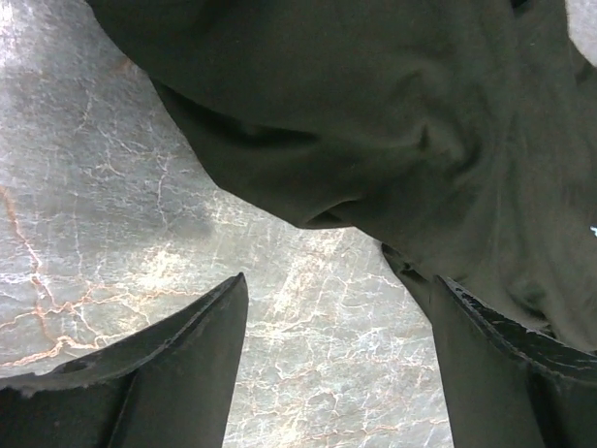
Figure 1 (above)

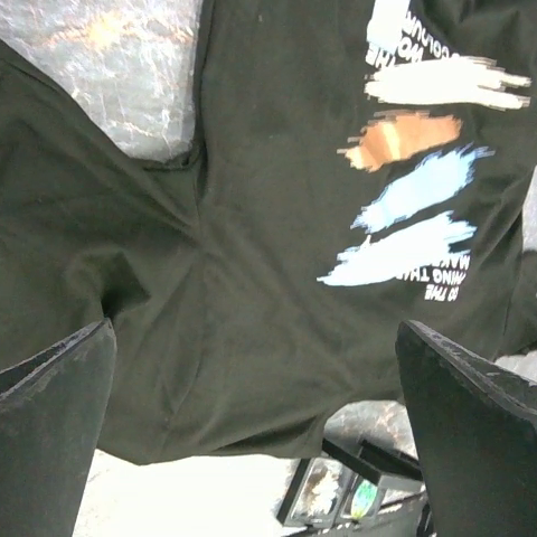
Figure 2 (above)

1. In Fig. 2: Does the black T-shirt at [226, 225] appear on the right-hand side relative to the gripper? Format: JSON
{"value": false}
